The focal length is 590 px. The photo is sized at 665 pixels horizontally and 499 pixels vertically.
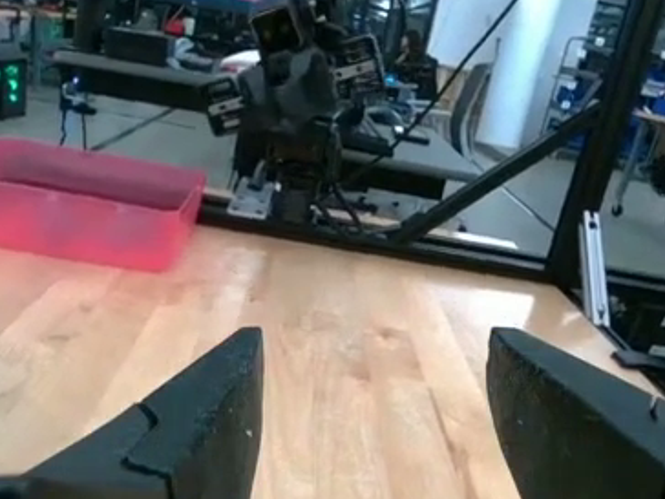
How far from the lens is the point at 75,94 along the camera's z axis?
3.526ft

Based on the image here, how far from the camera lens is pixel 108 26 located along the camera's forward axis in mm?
1030

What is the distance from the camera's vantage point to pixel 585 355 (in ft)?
1.959

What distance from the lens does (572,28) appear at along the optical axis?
4815 millimetres

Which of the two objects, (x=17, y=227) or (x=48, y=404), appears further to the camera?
(x=17, y=227)

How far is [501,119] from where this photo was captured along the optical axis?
509.8 cm

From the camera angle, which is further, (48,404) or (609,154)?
(609,154)

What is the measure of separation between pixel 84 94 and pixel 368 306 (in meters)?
0.766

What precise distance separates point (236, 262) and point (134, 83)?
21.55 inches

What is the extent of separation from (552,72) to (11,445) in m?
5.237

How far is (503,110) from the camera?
5.062 metres

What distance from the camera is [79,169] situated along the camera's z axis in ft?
2.349

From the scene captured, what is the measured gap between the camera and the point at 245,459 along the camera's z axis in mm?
89

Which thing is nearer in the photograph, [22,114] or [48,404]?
[48,404]

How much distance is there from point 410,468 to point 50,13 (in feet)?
16.817

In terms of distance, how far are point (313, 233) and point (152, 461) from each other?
69.2 centimetres

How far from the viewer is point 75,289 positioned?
1.691 ft

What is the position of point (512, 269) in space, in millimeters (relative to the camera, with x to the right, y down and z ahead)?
(235, 26, 782)

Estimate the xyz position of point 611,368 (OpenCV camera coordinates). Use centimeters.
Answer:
(26.9, 11.5, 58.0)

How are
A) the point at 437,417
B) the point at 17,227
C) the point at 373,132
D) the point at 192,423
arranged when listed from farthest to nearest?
the point at 373,132 → the point at 17,227 → the point at 437,417 → the point at 192,423

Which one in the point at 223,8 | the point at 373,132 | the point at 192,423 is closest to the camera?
the point at 192,423

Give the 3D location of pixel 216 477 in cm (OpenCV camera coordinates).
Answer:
(-1.5, 2.9, 7.4)

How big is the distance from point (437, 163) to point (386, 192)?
109mm
